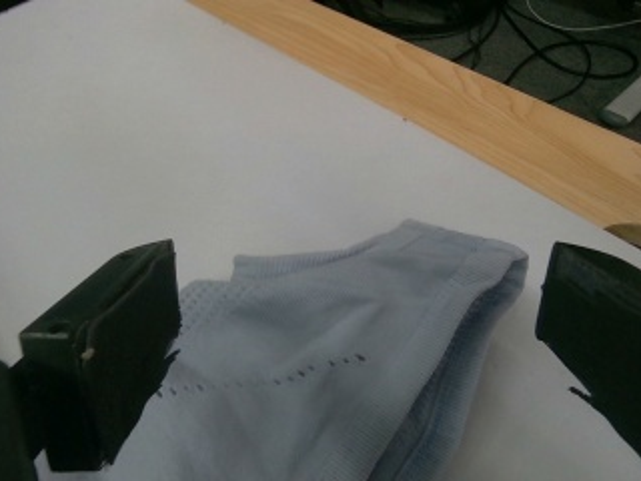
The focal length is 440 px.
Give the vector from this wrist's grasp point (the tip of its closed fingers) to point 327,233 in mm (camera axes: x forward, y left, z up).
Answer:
(123, 3, 10)

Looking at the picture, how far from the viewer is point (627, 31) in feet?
4.58

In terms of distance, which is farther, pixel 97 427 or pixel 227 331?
pixel 227 331

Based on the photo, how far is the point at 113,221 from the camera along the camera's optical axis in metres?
0.25

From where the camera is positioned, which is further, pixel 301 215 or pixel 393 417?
pixel 301 215

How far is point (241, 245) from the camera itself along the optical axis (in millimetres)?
235

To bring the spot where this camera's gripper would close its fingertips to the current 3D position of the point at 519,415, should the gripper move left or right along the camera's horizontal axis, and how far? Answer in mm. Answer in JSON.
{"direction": "right", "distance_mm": 73}

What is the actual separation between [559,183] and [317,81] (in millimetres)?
177

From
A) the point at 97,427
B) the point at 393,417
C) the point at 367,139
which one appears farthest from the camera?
the point at 367,139

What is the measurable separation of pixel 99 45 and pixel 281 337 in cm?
33.8

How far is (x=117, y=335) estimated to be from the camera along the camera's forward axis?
68 millimetres

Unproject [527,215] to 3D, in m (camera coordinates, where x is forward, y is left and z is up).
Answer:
(0.233, -0.110, 0.013)

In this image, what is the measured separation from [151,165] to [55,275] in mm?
88

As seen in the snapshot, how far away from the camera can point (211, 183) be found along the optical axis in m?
0.27

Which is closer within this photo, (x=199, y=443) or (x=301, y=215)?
(x=199, y=443)

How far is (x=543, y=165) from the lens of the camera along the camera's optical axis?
0.28 m

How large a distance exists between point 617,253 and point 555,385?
0.08 metres

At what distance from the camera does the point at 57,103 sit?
0.33 m

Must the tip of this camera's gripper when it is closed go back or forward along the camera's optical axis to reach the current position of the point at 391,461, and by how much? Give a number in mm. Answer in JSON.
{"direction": "forward", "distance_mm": 42}

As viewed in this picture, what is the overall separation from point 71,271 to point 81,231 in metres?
0.03

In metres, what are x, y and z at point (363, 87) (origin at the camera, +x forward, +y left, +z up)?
(0.341, -0.034, 0.120)

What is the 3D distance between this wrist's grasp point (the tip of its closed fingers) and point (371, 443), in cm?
6.9

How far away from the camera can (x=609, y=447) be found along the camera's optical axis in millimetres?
167

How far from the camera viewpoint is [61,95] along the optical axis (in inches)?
13.14

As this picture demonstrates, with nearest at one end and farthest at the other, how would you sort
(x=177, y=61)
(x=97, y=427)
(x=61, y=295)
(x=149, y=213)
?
(x=97, y=427), (x=61, y=295), (x=149, y=213), (x=177, y=61)

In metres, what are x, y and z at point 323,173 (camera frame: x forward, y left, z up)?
(0.262, -0.002, 0.040)

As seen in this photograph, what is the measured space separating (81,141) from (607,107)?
50.29 inches
